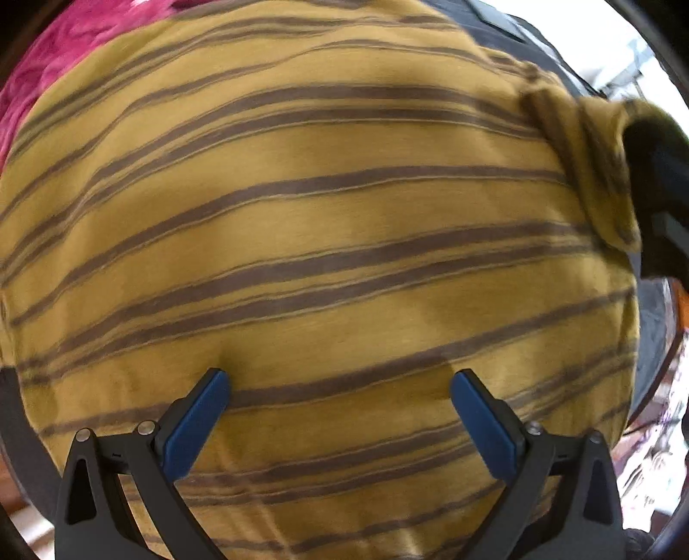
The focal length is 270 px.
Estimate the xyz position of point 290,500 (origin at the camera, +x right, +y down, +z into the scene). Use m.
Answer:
(-0.029, 0.117, 0.110)

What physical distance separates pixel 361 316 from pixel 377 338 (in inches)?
0.50

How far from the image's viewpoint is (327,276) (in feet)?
0.403

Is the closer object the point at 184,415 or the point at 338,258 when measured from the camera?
the point at 184,415

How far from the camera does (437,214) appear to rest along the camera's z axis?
128 mm

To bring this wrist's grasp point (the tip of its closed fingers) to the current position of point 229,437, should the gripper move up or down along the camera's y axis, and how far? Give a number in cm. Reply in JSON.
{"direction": "down", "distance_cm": 4.2}

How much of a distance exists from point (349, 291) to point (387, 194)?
0.054 m

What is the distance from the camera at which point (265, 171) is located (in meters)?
0.126

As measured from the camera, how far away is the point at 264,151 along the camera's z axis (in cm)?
12.7

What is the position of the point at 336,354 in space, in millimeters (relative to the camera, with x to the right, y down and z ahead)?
(-3, 30, 120)

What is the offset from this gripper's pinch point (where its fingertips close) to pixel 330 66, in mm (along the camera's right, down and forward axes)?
(-8, -186, 1)

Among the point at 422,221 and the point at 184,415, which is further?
the point at 422,221

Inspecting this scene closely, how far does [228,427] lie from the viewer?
0.374 feet

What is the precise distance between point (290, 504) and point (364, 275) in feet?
0.437

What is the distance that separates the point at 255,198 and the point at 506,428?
145 millimetres

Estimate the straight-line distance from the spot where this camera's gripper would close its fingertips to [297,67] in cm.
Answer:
18.9

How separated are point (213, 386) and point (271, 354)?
32 millimetres

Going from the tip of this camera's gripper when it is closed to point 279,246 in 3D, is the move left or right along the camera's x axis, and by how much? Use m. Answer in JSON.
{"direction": "left", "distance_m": 0.030}

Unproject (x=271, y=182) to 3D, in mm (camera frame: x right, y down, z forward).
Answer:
(-37, -56, 125)

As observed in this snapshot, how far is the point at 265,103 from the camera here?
129mm

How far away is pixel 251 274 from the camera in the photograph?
121 mm

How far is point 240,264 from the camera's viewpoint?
12.1cm

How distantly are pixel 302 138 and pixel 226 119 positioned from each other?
54mm

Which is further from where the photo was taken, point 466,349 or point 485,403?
point 466,349

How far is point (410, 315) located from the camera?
0.123 metres
